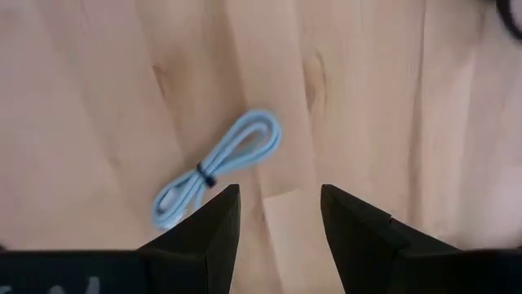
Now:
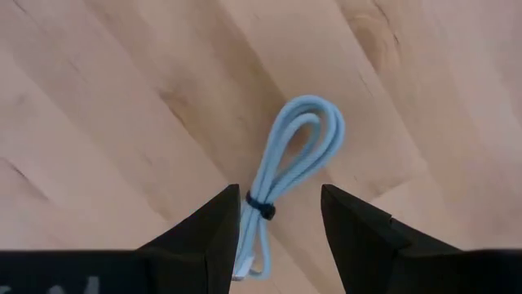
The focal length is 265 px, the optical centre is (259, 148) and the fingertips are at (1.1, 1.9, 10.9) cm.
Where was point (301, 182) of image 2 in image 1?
[236, 168]
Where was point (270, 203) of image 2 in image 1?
[214, 177]
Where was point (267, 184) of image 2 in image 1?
[216, 163]
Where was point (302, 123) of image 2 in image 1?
[255, 128]
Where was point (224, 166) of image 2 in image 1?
[183, 140]
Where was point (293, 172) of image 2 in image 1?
[236, 161]
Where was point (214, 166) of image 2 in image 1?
[175, 136]
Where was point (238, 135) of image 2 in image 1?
[204, 119]
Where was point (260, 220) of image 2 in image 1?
[201, 186]
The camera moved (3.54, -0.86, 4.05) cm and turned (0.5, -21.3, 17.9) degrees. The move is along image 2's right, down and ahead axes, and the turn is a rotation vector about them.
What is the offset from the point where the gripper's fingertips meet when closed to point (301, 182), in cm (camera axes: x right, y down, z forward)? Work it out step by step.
In image 1: (236, 168)
Lens distortion: small
Corrected for the turn = (236, 168) rotated by (-0.5, 21.3, -17.9) degrees = (343, 162)
Disparity in x = 343 - 301 = 42 px
Pixels from centre = 343 - 259 = 84 px
Depth = (focal length · move right - pixels from centre · move ahead) / disparity = (265 · 3.54 - 84 · 4.05) / 42 = (938.1 - 340.2) / 42 = 597.9 / 42 = 14.2 cm
Right of the camera = (x - centre x) · depth / focal length = (301 - 259) · 14.2 / 265 = 2.3 cm
Down from the camera = (y - centre y) · depth / focal length = (182 - 148) · 14.2 / 265 = 1.8 cm
Offset = (right, down, depth) - fingertips = (2.3, 1.8, 14.2) - (1.1, 1.9, 10.9) = (1.2, -0.1, 3.3) cm
Would closing now pinch that exact spot? no
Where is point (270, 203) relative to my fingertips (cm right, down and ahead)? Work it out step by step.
In image 1: (214, 177)
Lens distortion: small
Corrected for the turn = (214, 177) rotated by (-0.5, 21.3, -17.9) degrees = (324, 177)
Disparity in x = 324 - 270 = 54 px
Pixels from centre = 324 - 259 = 65 px
Depth = (focal length · move right - pixels from centre · move ahead) / disparity = (265 · 3.54 - 65 · 4.05) / 54 = (938.1 - 263.25) / 54 = 674.85 / 54 = 12.5 cm
Right of the camera = (x - centre x) · depth / focal length = (270 - 259) · 12.5 / 265 = 0.5 cm
Down from the camera = (y - centre y) · depth / focal length = (203 - 148) · 12.5 / 265 = 2.6 cm
Offset = (right, down, depth) - fingertips = (0.5, 2.6, 12.5) - (1.1, 1.9, 10.9) = (-0.6, 0.7, 1.6) cm
Would closing now pinch that exact spot? maybe
